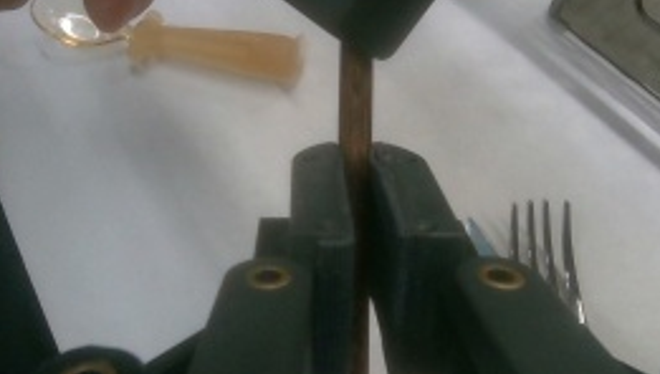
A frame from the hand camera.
Which one is farther, camera-wise: the surface at <474, 61> or the surface at <385, 259>? Answer in a sentence. Answer: As for the surface at <474, 61> and the surface at <385, 259>, the farther away is the surface at <474, 61>.
Report the depth value at the surface at <110, 147>. Answer in a sentence. Answer: In this image, the depth of the surface at <110, 147> is roughly 9 inches.
Depth estimate for the surface at <451, 193>, please. Answer in a sentence. Answer: The camera is separated from the surface at <451, 193> by 8 inches.
Measure the surface at <628, 94> to the surface at <385, 259>, straight line. Answer in a sentence. Answer: In the real scene, the surface at <628, 94> and the surface at <385, 259> are separated by 8 inches, point to point.
Tell me the distance from the viewpoint to the surface at <628, 94>. Answer in a sentence. Answer: The range from the camera to the surface at <628, 94> is 9 inches.
What's the depth to the surface at <155, 281>? Answer in a sentence. Answer: Relative to the camera, the surface at <155, 281> sits at a depth of 8 inches.
